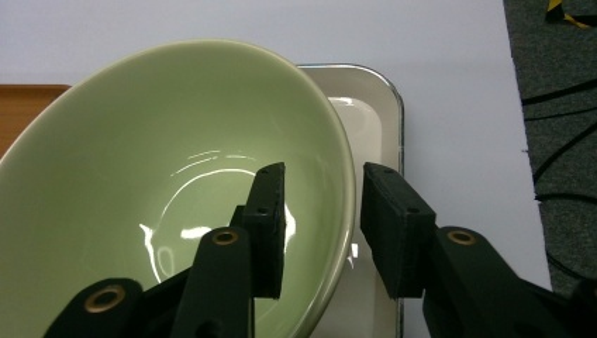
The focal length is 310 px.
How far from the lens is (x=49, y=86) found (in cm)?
20.5

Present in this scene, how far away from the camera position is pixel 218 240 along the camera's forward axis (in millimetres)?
67

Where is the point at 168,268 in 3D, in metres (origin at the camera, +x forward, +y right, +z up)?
(0.124, -0.053, -0.041)

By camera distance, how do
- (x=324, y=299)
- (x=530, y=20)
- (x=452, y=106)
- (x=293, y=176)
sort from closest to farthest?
1. (x=324, y=299)
2. (x=293, y=176)
3. (x=452, y=106)
4. (x=530, y=20)

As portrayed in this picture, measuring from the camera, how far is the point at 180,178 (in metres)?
0.146

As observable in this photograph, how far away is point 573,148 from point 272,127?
0.920 meters

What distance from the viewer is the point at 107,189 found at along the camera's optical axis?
5.09 inches

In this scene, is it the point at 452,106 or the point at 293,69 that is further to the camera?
the point at 452,106

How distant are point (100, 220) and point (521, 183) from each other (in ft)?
0.603

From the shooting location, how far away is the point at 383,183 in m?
0.081

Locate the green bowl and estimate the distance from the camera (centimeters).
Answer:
(141, 175), 13.8 centimeters

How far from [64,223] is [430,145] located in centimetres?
16.2

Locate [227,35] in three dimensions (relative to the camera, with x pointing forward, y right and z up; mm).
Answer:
(211, -49, 92)

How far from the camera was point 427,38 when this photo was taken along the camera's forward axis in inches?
7.06

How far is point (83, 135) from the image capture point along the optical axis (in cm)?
11.9

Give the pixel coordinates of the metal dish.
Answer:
(373, 120)

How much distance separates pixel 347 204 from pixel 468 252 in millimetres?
26

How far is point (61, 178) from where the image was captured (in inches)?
4.56

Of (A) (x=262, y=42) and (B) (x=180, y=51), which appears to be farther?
(A) (x=262, y=42)
